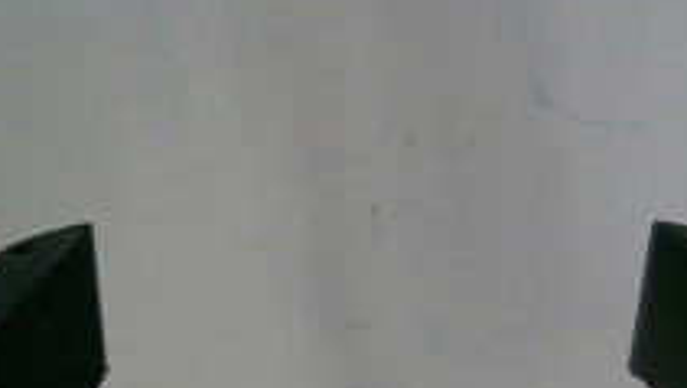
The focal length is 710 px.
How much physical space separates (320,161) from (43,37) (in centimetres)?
9.9

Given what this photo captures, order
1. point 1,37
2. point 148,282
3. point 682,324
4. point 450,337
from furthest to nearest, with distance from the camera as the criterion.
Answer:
1. point 450,337
2. point 148,282
3. point 1,37
4. point 682,324

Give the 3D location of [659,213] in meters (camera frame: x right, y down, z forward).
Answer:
(0.118, 0.008, 0.271)

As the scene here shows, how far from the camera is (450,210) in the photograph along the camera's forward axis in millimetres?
257

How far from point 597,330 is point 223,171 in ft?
0.51

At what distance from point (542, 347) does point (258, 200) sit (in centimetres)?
12.3

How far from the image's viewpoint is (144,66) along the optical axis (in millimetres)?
230

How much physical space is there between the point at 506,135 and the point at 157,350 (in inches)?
5.75

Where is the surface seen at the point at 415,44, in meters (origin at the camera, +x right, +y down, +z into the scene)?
(0.024, -0.050, 0.243)

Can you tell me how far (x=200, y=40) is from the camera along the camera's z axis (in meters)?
0.23

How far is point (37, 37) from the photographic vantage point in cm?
22.3

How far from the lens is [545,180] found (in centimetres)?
26.1

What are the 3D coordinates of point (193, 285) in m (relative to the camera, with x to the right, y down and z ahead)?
(-0.053, 0.032, 0.247)

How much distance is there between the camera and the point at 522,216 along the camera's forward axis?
26.2cm

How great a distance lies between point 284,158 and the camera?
0.798ft

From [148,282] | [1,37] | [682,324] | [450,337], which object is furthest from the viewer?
[450,337]

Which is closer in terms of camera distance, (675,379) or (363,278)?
(675,379)

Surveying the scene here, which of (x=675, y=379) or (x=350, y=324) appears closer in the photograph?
(x=675, y=379)

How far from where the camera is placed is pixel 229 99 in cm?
23.6

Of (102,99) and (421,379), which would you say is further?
(421,379)

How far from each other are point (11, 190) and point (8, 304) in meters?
0.17

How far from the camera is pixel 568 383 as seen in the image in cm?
27.9

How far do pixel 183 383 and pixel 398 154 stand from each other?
0.371ft
